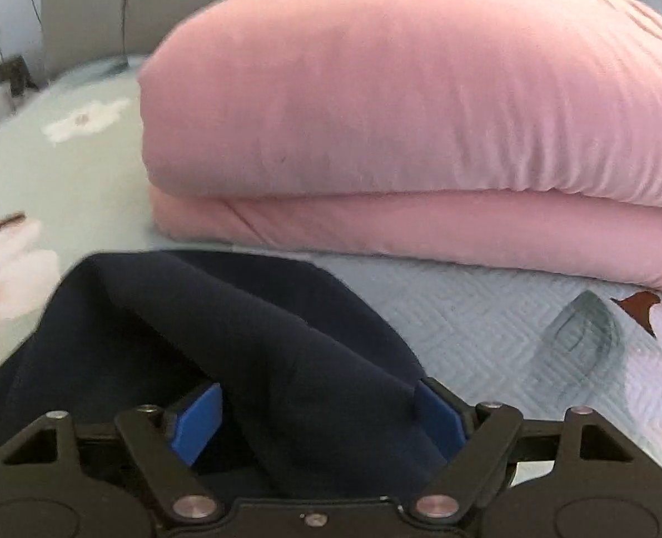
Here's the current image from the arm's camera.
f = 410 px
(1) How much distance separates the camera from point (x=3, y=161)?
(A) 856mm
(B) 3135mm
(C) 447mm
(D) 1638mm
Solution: (C) 447mm
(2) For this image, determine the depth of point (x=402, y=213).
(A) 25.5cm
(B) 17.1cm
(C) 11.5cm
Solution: (A) 25.5cm
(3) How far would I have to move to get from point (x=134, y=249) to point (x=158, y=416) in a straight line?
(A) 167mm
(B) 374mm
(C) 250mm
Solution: (C) 250mm
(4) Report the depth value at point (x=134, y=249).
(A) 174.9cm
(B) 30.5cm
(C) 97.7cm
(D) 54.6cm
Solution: (B) 30.5cm
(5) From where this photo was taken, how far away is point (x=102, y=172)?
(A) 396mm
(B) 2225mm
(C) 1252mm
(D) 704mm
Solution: (A) 396mm
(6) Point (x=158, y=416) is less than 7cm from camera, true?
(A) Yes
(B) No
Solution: (B) No
